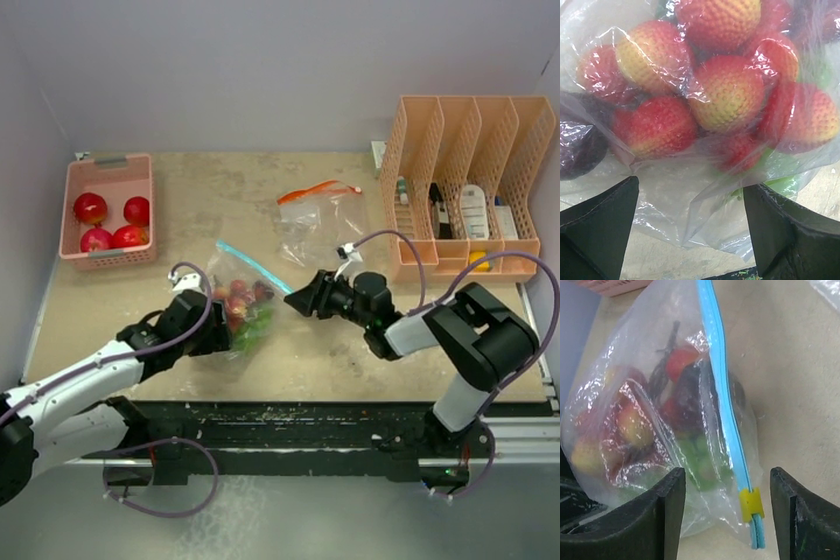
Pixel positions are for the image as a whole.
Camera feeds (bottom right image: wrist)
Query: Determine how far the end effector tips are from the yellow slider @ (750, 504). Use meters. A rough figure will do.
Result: 0.02
